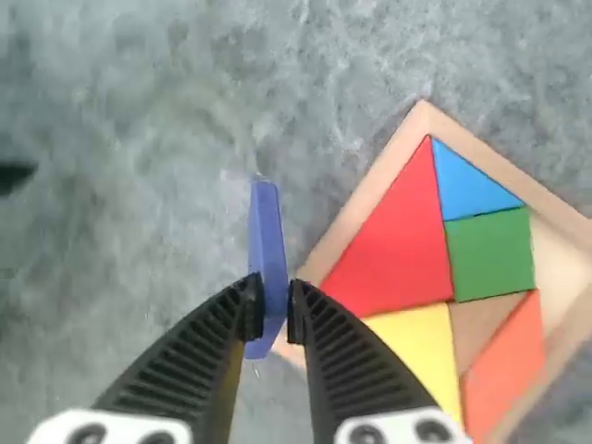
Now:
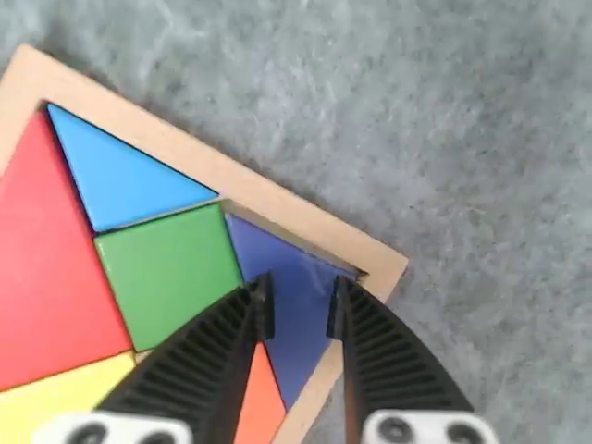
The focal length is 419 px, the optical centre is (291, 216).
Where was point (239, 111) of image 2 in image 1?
[535, 147]
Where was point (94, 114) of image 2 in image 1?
[456, 144]
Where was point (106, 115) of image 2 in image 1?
[463, 145]
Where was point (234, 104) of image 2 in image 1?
[533, 143]
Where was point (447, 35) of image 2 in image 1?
out of view
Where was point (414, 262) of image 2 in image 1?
out of view
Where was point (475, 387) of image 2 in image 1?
out of view
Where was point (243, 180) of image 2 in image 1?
[540, 194]
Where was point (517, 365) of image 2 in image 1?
out of view
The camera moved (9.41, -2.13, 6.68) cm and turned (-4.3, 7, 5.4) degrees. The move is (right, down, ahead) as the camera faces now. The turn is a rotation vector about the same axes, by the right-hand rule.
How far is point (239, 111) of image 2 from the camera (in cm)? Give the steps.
Match in image 1: (535, 147)
Lens distortion: small
Corrected for the turn = (535, 147) rotated by (4.3, -7, -5.4) degrees = (466, 100)
Shift in x = 466 − 239 = 227 px
Pixels from centre = 466 − 291 = 175 px
Depth = (focal length × move right − pixels from centre × move ahead) ÷ shift = (419 × 9.41 − 175 × 6.68) ÷ 227 = (3942.79 − 1169) ÷ 227 = 2773.79 ÷ 227 = 12.2 cm
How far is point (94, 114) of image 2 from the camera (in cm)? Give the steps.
Match in image 1: (456, 144)
Lens distortion: small
Corrected for the turn = (456, 144) rotated by (4.3, -7, -5.4) degrees = (393, 102)
Shift in x = 393 − 94 = 299 px
Pixels from centre = 393 − 291 = 102 px
Depth = (focal length × move right − pixels from centre × move ahead) ÷ shift = (419 × 9.41 − 102 × 6.68) ÷ 299 = (3942.79 − 681.36) ÷ 299 = 3261.43 ÷ 299 = 10.9 cm
